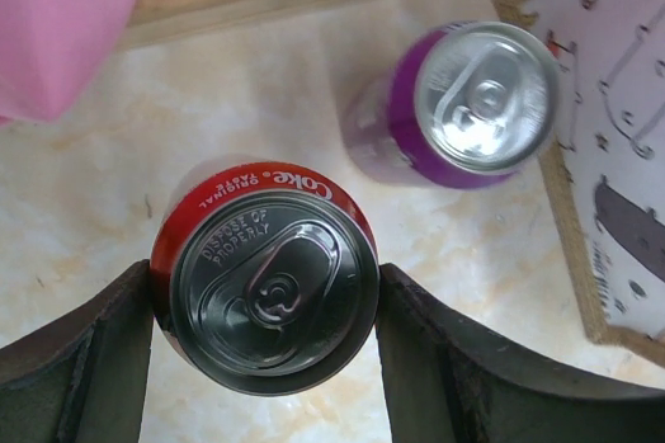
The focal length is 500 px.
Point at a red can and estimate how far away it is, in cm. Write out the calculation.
Pixel: (265, 276)
Opposite edges: (254, 394), (274, 162)
Size in the image = √((274 - 254)² + (394 - 162)²) = 233 px
Real size ≈ 6.0 cm
Depth = focal length × real size / size in the image = 500 × 6.0 / 233 = 12.9 cm
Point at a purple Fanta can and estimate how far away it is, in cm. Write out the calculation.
Pixel: (463, 112)
Opposite edges: (405, 54), (511, 173)
Size in the image = √((511 - 405)² + (173 - 54)²) = 159 px
Real size ≈ 5.9 cm
Depth = focal length × real size / size in the image = 500 × 5.9 / 159 = 18.6 cm
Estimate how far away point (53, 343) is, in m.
0.088
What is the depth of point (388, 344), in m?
0.126
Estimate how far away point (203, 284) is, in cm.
12.1
